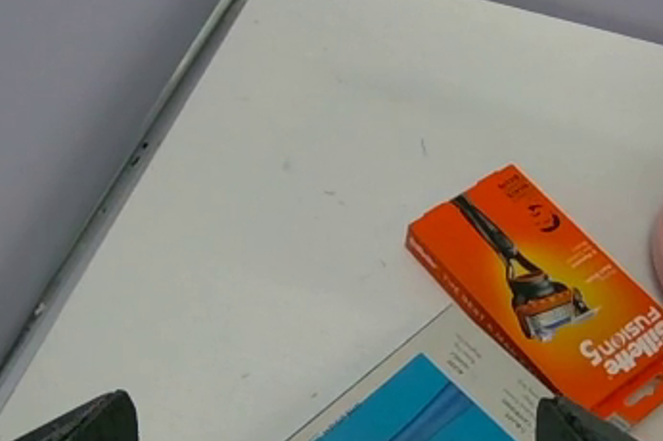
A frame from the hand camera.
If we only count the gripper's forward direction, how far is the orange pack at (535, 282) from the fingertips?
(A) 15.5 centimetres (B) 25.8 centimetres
(B) 25.8 centimetres

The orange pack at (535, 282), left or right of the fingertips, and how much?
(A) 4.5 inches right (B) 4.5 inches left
(A) 4.5 inches right

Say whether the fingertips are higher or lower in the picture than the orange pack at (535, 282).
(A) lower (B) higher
(A) lower

